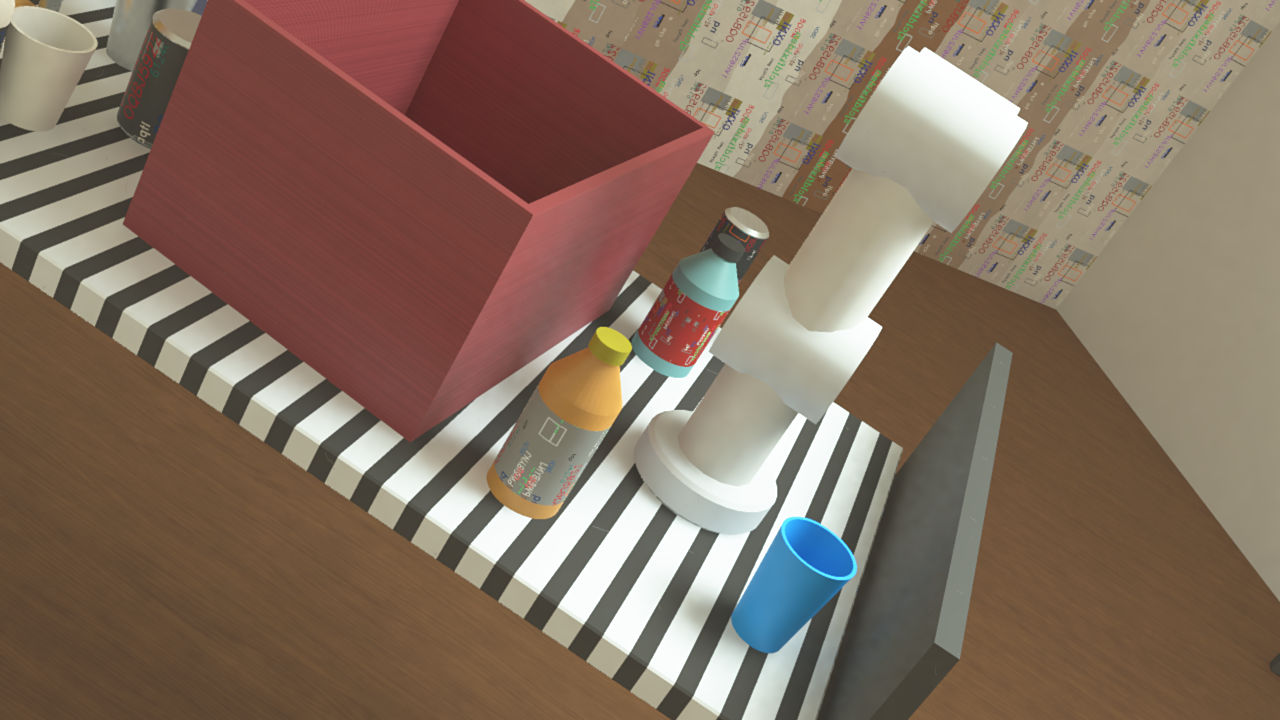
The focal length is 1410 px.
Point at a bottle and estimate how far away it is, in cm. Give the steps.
Pixel: (560, 428)
Edges: (512, 509), (618, 332)
Apparent size = √((618 − 512)² + (509 − 332)²) = 206 px
Physical size ≈ 16.3 cm
Depth = focal length × physical size / apparent size = 1410 × 16.3 / 206 = 111.6 cm
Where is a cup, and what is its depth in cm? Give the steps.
Pixel: (41, 67)
Edges: (22, 127), (60, 13)
Apparent size = √((60 − 22)² + (127 − 13)²) = 120 px
Physical size ≈ 10.3 cm
Depth = focal length × physical size / apparent size = 1410 × 10.3 / 120 = 121.0 cm
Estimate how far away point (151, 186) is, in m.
1.119
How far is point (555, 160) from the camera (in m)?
1.413
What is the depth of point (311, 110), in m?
1.043
